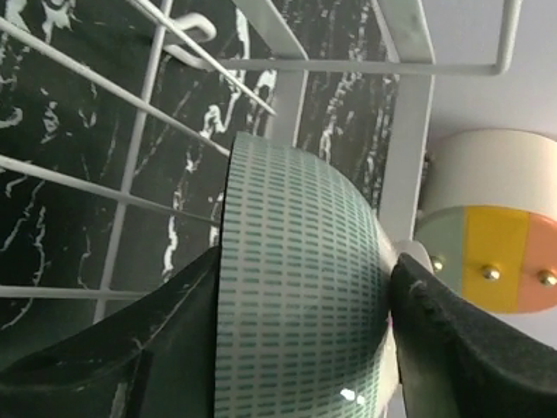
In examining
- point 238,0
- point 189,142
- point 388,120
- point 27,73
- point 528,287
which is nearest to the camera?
point 27,73

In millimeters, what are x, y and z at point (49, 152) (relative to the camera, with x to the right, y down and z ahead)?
(-76, -19, 188)

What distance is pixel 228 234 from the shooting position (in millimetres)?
121

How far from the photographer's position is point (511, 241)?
705 mm

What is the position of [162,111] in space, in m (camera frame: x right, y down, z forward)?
(-0.050, -0.042, 0.239)

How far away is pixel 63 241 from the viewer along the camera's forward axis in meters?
0.198

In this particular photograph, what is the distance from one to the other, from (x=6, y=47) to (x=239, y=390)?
0.123m

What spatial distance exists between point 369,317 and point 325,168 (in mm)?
43

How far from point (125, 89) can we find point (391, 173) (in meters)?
0.110

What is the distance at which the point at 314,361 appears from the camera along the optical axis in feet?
0.397

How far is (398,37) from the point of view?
0.652ft

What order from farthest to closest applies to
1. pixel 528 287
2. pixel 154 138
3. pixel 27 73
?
pixel 528 287
pixel 154 138
pixel 27 73

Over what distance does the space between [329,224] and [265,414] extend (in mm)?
45

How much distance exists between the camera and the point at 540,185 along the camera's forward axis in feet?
2.296

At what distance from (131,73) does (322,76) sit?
0.751 feet

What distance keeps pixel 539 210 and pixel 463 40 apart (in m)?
0.242

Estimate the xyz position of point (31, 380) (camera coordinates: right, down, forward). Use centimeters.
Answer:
(-2.7, 1.9, 6.3)

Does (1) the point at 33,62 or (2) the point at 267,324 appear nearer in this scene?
(2) the point at 267,324

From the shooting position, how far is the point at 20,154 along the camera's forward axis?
0.176 metres

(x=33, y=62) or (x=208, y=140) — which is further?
(x=208, y=140)

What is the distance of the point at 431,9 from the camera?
53.9 centimetres

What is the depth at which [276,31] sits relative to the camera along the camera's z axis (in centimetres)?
21.6
